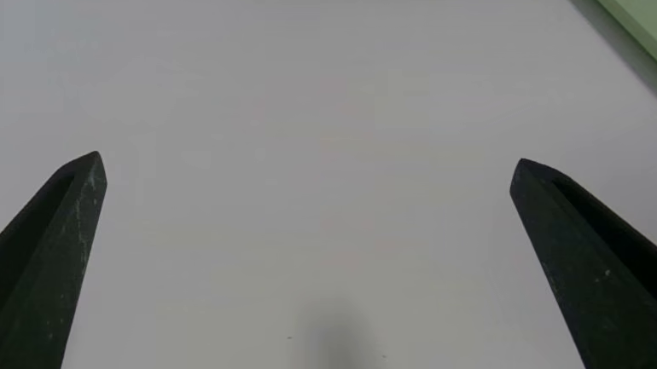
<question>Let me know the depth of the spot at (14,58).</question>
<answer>It's 33.9 centimeters away.</answer>
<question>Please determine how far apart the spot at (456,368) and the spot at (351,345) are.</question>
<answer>3.4 centimeters or so.</answer>
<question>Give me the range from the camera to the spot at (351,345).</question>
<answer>I'd estimate 19.1 centimeters.</answer>
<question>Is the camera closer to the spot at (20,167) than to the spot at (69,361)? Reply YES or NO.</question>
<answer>NO</answer>
